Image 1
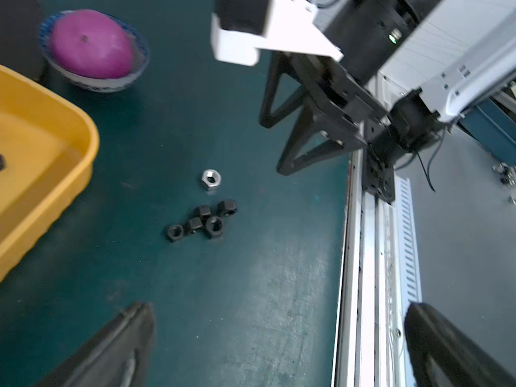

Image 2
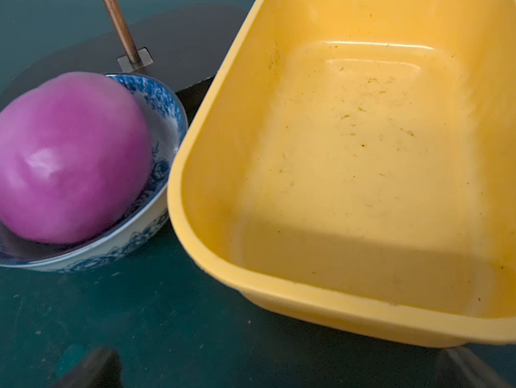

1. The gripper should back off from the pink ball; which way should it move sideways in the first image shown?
Right.
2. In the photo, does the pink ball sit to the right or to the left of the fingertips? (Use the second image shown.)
Left.
